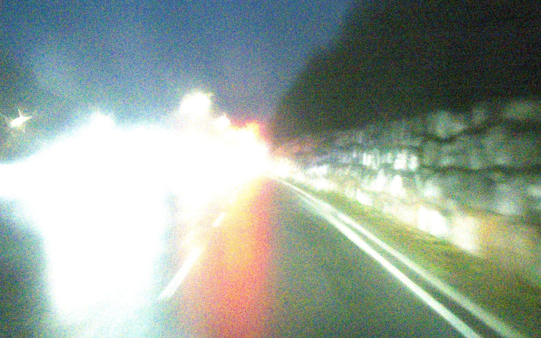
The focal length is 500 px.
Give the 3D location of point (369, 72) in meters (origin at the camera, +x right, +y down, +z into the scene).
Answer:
(6.06, -5.63, 30.23)

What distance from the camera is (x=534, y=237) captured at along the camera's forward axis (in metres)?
6.18

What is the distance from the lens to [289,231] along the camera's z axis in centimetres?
1062

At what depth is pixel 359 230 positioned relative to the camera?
10.7 m

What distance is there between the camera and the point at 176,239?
9460mm

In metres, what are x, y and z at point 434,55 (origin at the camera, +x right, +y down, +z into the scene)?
(6.08, -3.99, 18.32)

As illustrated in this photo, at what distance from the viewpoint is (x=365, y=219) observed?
38.6 ft

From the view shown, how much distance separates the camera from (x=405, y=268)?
7.14m

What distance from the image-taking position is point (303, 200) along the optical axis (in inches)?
766

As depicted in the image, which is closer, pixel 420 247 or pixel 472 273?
pixel 472 273

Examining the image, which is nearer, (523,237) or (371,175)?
(523,237)

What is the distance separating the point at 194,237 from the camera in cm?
975

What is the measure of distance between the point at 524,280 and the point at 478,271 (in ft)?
2.07

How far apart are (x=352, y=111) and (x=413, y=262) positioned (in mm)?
26336

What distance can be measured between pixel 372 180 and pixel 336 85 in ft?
72.9

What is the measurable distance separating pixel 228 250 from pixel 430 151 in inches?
185

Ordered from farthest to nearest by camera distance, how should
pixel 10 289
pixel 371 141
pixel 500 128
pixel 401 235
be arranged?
pixel 371 141 > pixel 401 235 > pixel 500 128 > pixel 10 289

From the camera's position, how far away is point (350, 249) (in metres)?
8.78

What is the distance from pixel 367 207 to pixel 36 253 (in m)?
9.09

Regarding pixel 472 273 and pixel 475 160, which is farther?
pixel 475 160

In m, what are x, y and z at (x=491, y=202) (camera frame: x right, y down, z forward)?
(3.25, 0.47, 7.31)

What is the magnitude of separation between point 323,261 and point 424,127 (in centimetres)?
468

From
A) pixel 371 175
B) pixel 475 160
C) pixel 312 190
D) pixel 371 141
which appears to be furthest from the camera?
pixel 312 190
